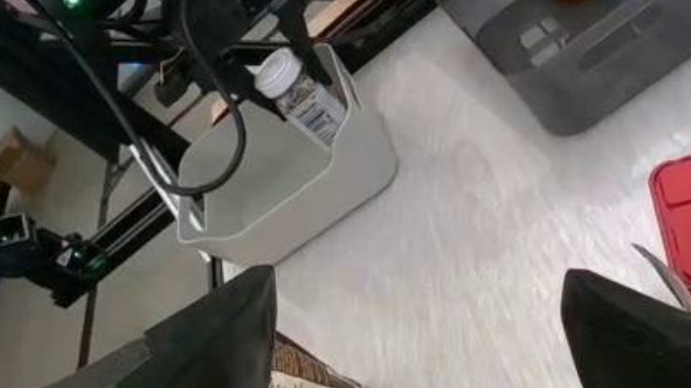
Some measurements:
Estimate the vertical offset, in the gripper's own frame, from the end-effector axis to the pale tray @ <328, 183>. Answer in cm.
9.6 cm down
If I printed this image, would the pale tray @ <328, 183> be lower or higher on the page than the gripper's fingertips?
higher
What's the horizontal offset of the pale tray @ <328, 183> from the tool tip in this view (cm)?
4.6 cm left
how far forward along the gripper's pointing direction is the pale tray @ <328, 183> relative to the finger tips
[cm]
33.8 cm
